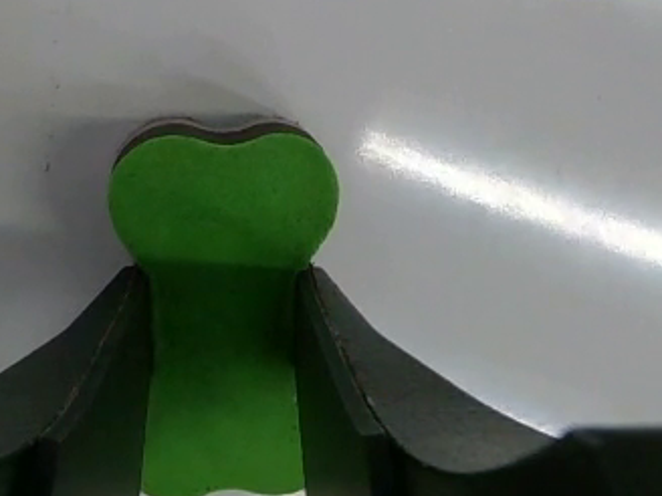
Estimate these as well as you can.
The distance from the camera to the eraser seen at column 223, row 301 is 0.130 m.
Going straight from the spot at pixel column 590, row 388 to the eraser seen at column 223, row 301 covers 0.105 m.
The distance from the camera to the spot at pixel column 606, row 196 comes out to 0.176 m.
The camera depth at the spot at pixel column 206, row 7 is 0.129 m.
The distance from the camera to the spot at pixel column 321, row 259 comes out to 0.156 m.
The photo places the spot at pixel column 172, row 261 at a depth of 0.126 m.
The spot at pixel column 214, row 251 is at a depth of 0.127 m.
